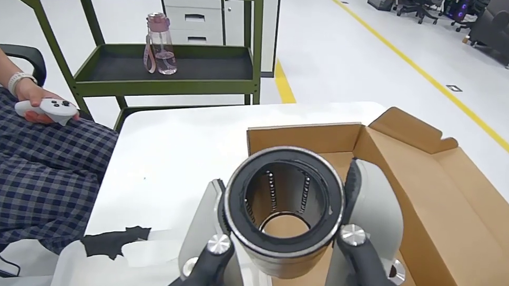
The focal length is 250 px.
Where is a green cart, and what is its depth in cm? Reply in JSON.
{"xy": [115, 71], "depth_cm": 97.9}
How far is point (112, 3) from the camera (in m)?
2.739
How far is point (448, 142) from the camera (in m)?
0.528
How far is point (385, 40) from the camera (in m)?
2.801
